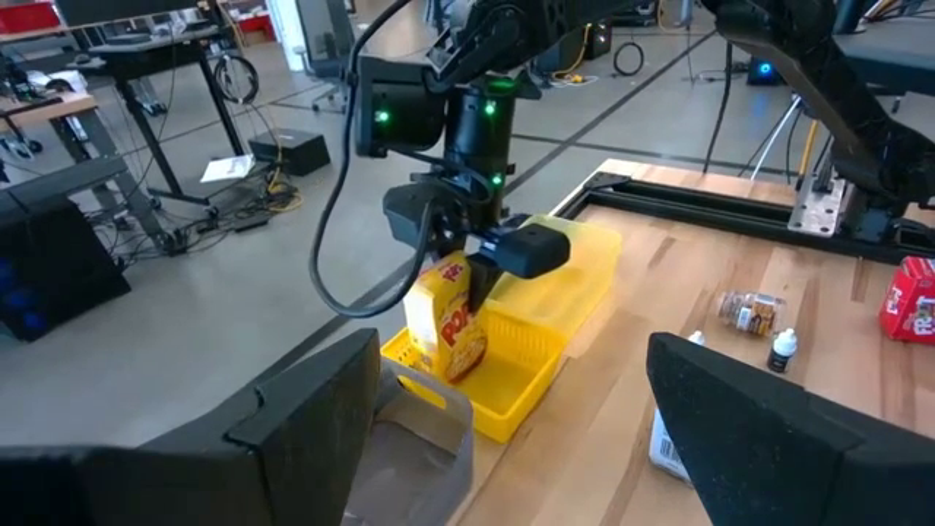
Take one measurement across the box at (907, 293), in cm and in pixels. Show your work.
Real size ~ 8.1 cm
Opposite edges: (907, 257), (907, 339)
Size in pixels = 339 - 257 = 82 px
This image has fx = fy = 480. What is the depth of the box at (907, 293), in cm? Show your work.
Depth = focal length * real size / size in pixels = 480 * 8.1 / 82 = 47.4 cm
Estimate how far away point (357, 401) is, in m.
0.091
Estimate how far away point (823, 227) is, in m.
0.607
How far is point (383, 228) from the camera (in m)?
2.545
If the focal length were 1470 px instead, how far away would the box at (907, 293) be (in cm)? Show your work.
Depth = focal length * real size / size in pixels = 1470 * 8.1 / 82 = 145.2 cm
